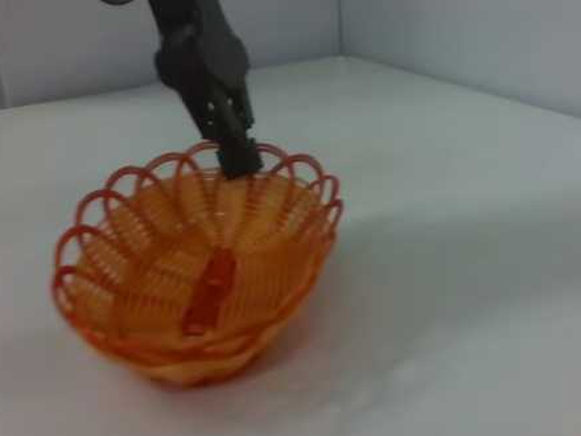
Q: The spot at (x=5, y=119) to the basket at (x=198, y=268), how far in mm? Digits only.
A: 456
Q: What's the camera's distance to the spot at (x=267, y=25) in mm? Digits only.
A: 936
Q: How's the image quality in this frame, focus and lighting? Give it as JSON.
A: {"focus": "soft, somewhat blurry", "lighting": "dim but even enough to see the scene"}
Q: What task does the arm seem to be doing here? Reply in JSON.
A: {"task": "placing an item in or picking one from a woven container", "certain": false}
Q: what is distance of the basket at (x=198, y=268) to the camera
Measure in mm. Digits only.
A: 405
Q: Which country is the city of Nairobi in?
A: Kenya
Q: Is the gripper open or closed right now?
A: I can't tell for sure from this view whether it's open or closed.
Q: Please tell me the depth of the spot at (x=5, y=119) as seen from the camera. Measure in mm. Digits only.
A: 783
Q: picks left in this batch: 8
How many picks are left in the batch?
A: 8 picks
